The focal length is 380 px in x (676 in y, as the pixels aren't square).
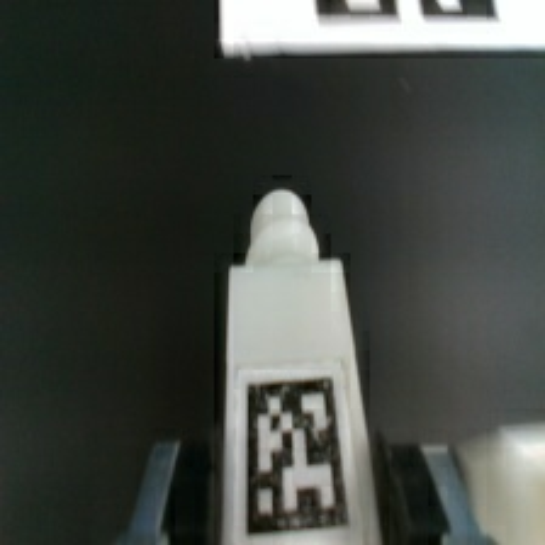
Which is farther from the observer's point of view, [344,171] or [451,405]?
[344,171]

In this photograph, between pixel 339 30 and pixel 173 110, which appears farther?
pixel 339 30

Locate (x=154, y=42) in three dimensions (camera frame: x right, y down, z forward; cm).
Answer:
(-6.2, -6.4, 19.5)

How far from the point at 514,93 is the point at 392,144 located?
7.5 centimetres

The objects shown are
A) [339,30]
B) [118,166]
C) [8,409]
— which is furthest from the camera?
[339,30]

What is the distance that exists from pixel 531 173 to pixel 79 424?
22.5 cm

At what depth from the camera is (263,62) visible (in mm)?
200

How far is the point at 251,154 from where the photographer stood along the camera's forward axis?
187mm

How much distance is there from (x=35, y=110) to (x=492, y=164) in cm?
22.6

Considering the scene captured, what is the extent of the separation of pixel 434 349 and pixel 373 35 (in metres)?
0.10

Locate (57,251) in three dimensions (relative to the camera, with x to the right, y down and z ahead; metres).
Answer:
(-0.095, -0.004, 0.167)

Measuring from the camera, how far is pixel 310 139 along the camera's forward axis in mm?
192

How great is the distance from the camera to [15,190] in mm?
172

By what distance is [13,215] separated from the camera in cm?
16.9

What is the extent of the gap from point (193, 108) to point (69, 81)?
59 millimetres

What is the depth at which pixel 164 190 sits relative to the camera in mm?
178

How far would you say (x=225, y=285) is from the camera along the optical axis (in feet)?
0.56

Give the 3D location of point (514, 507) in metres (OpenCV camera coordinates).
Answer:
(0.100, 0.057, 0.162)

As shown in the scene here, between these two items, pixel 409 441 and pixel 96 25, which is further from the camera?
pixel 96 25

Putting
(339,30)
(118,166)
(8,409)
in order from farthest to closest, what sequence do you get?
(339,30) → (118,166) → (8,409)

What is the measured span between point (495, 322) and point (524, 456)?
3.5 cm

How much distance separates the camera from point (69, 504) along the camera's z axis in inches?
5.76

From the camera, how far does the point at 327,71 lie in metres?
0.20
